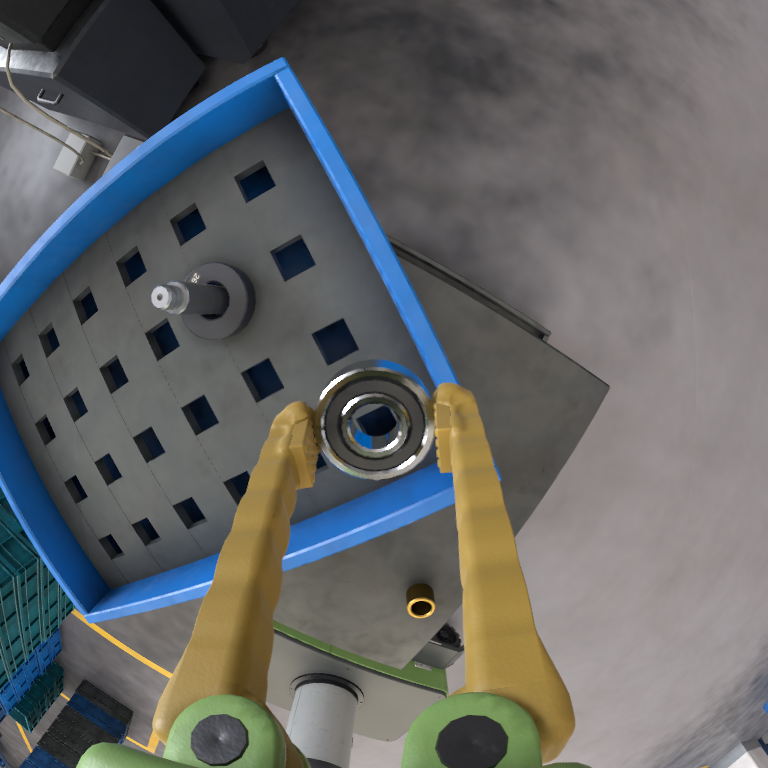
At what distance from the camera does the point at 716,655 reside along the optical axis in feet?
3.665

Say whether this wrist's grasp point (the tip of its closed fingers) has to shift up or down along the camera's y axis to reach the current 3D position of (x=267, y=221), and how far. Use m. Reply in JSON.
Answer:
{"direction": "up", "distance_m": 0.131}

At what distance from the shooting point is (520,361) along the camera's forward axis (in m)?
0.322

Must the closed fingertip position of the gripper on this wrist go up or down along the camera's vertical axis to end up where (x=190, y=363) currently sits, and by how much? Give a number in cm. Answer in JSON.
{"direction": "up", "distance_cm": 3.2}

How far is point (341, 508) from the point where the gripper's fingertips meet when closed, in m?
0.138

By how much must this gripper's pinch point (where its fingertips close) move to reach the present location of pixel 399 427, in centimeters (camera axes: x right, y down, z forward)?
(1.0, 0.2, -0.6)

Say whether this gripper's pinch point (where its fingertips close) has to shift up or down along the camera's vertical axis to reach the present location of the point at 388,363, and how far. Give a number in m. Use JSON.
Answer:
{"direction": "up", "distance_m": 0.025}

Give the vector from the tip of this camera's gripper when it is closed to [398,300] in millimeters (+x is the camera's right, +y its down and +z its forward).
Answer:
(12, -63, 45)

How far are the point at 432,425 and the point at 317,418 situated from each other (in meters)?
0.048

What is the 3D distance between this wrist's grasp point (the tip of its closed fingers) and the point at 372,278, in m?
0.125

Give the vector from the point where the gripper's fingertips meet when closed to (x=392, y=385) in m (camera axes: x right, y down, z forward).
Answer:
(0.007, -0.016, -0.013)

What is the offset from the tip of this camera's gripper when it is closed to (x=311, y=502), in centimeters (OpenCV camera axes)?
(-5.1, 7.4, 11.8)

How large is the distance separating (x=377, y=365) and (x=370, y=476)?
5.0cm

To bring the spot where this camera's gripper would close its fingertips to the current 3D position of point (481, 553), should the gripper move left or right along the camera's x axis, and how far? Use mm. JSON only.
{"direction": "right", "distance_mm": 24}

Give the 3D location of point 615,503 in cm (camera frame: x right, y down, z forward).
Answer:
(65.6, 33.9, 96.0)

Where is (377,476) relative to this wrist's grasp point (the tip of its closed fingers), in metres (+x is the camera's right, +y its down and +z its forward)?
(0.001, 0.024, -0.001)

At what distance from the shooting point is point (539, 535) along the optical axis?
976 mm

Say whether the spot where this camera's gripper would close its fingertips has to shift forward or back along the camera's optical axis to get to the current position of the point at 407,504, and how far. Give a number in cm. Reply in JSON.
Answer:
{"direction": "forward", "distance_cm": 7.0}

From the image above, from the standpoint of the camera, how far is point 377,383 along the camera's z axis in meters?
0.160

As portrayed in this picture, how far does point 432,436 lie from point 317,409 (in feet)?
0.162
